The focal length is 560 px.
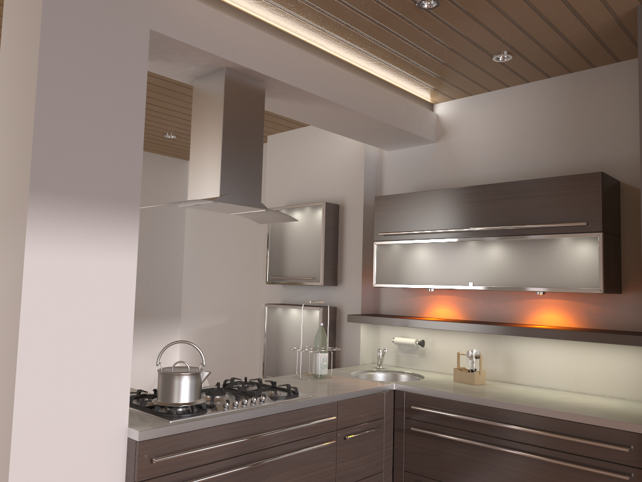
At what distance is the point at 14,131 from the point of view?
1965mm

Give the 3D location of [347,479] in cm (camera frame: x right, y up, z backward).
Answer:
(13, -121, -284)

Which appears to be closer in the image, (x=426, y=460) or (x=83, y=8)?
(x=83, y=8)

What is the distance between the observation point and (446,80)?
3352 mm

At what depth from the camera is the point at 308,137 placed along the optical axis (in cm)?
438

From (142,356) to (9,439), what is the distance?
3632mm

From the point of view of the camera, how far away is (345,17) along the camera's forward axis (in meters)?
2.61

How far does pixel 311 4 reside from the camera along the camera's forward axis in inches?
97.9

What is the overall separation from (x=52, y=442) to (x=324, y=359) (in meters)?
1.67

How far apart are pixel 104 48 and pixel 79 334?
104cm

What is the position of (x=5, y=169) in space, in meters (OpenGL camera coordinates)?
(-1.14, 0.26, -2.00)

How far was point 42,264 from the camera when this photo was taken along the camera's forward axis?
1.85 metres

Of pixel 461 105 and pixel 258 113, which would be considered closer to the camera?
pixel 258 113

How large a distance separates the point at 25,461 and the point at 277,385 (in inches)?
55.2

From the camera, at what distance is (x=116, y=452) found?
2020 millimetres

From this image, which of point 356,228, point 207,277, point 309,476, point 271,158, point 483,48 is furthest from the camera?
point 207,277

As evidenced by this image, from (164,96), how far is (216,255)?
1.89m

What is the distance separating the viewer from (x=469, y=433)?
284 cm

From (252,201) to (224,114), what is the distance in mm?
417

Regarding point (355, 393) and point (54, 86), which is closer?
point (54, 86)

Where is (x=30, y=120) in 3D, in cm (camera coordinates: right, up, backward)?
(-98, 41, -187)

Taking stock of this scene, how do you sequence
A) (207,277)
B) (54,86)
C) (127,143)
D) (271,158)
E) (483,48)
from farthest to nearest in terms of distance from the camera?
(207,277) → (271,158) → (483,48) → (127,143) → (54,86)

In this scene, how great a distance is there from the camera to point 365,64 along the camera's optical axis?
10.3 feet
